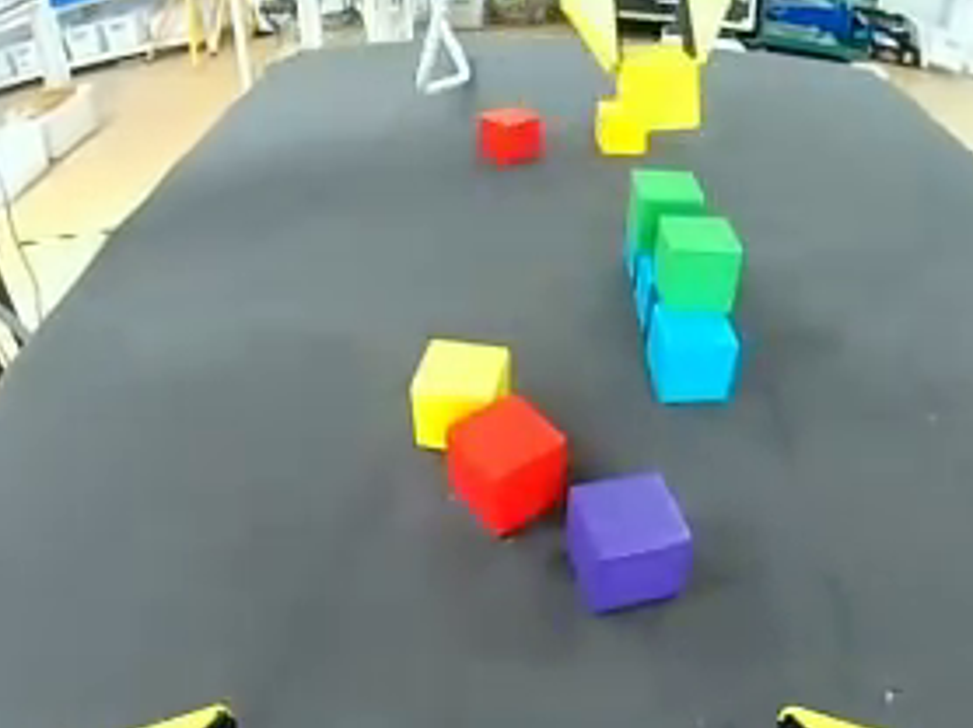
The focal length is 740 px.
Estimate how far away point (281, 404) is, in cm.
30.0
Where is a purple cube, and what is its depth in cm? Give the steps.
Pixel: (628, 537)
Endpoints: (615, 476), (641, 607)
Size in pixels = sqrt((641 - 615)**2 + (607 - 476)**2) = 134 px
Real size ~ 4.2 cm
Depth = focal length * real size / size in pixels = 740 * 4.2 / 134 = 23.2 cm
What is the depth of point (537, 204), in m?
0.424
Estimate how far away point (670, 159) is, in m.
0.482
